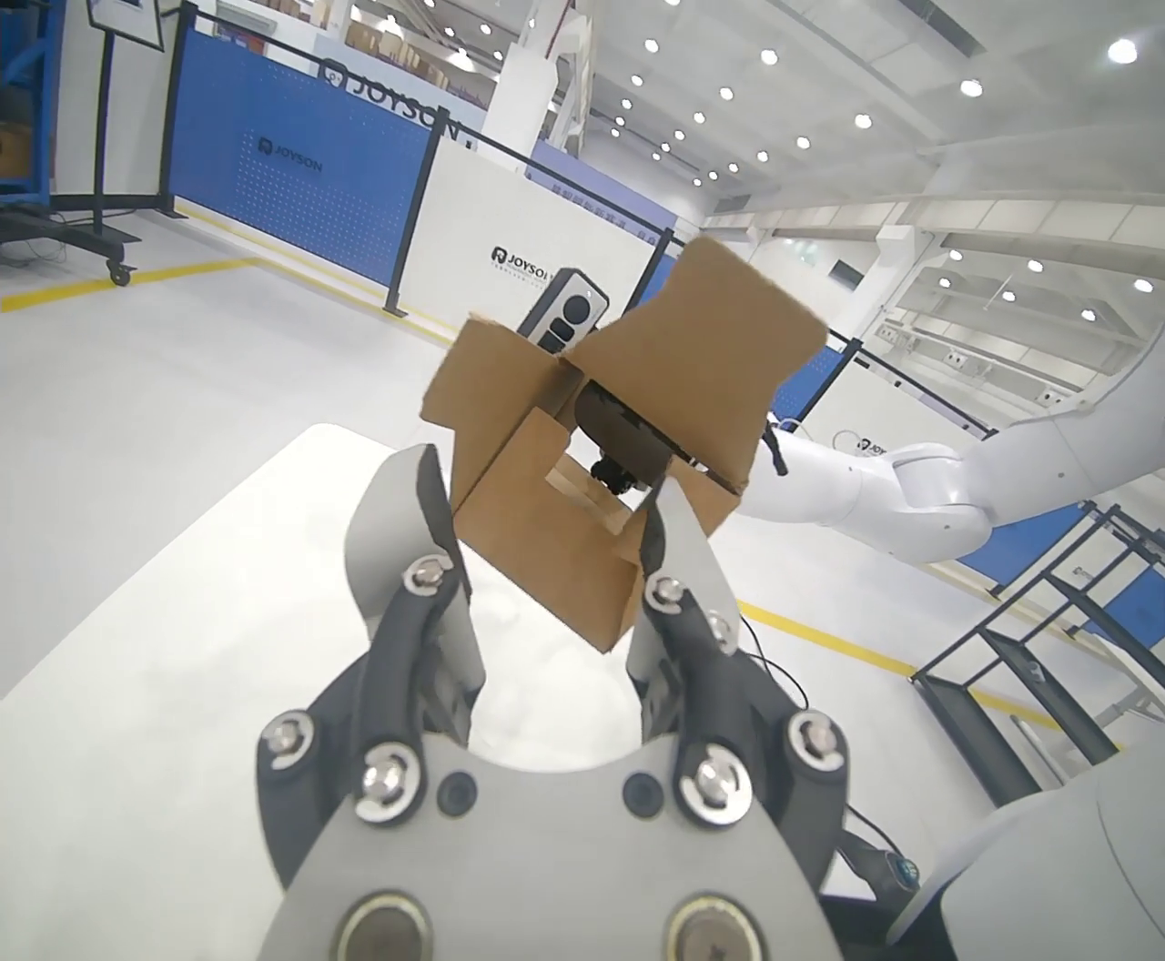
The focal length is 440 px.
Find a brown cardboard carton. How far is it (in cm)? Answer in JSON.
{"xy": [702, 359], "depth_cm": 12.0}
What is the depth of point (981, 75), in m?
3.006
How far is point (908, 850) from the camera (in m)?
1.178
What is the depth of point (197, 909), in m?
0.196
